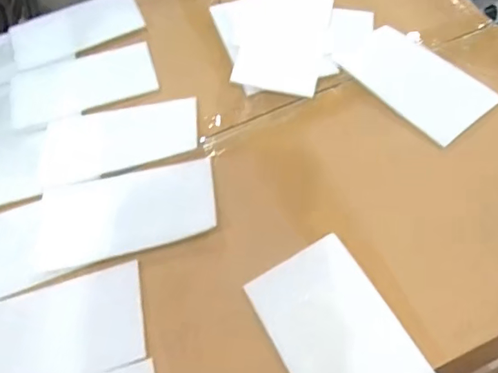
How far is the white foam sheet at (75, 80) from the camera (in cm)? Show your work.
Endpoints: (9, 104), (154, 66)
Real span ≈ 15.8 cm
Apparent span = √((154 - 9)² + (104 - 66)²) = 150 px
Focal length ≈ 490 px
Depth = focal length · real span / apparent span = 490 · 15.8 / 150 = 51.6 cm
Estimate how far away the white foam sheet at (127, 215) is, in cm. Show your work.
Endpoints: (39, 234), (215, 199)
Real span ≈ 15.0 cm
Apparent span = √((215 - 39)² + (234 - 199)²) = 179 px
Depth = focal length · real span / apparent span = 490 · 15.0 / 179 = 41.1 cm
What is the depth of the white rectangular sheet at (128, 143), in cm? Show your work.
Endpoints: (41, 155), (197, 123)
Real span ≈ 14.9 cm
Apparent span = √((197 - 41)² + (155 - 123)²) = 159 px
Depth = focal length · real span / apparent span = 490 · 14.9 / 159 = 45.9 cm
